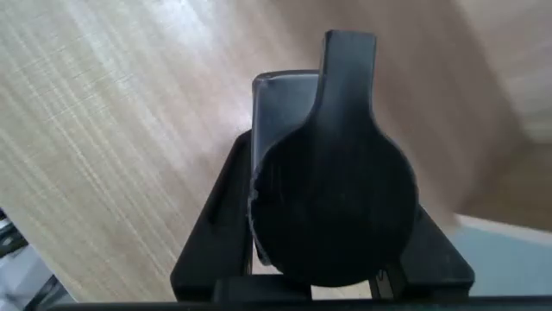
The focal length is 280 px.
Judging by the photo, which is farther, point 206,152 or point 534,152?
point 534,152

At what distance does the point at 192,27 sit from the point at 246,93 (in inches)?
2.87

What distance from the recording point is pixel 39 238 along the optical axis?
8.38 inches

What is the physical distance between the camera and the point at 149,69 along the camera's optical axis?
23.4 cm

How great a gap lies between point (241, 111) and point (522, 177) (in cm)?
28.8

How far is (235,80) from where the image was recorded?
0.252 metres

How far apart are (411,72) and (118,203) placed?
0.309 meters

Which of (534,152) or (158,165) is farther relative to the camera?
(534,152)

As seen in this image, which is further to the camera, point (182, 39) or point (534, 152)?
point (534, 152)

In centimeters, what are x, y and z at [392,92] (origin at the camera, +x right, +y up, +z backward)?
(12.1, 6.6, -29.3)

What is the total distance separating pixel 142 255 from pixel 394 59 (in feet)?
0.995

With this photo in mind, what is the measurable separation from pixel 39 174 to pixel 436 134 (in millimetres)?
367

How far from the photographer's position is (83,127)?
0.221 m

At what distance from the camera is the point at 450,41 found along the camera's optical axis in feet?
1.032

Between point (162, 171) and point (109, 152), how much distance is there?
0.143 ft

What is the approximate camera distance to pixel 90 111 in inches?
8.75

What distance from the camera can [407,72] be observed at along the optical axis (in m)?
0.299

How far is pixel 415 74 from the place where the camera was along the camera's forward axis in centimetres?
30.1

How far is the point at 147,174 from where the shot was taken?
0.758 ft

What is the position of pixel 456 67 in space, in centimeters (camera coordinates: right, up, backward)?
(20.2, 9.8, -31.5)

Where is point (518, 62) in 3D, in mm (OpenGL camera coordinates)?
(260, 100, -301)
